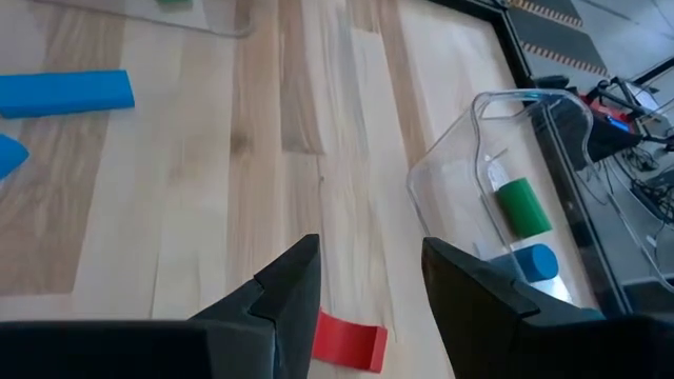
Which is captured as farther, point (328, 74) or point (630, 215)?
point (630, 215)

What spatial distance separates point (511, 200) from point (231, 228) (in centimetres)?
28.8

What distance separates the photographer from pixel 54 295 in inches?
7.72

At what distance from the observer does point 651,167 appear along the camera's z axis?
2553 mm

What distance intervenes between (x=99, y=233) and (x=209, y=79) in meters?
0.154

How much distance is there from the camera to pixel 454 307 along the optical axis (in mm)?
82

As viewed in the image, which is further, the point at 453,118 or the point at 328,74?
the point at 453,118

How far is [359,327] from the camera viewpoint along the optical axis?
247 millimetres

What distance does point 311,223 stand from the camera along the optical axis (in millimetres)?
281

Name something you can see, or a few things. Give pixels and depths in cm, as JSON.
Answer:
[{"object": "small red block", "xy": [348, 342], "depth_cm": 24.1}]

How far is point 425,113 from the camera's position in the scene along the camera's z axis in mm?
399

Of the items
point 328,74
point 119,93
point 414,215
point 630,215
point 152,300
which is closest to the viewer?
point 152,300

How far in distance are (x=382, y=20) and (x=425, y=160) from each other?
209mm

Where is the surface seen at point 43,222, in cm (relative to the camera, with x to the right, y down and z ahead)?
(-18.6, 2.0, 20.8)

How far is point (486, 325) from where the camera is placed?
6.7cm

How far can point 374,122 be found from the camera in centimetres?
35.8

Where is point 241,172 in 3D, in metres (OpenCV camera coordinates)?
(-0.083, -0.015, 0.276)

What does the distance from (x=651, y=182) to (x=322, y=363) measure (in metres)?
3.171
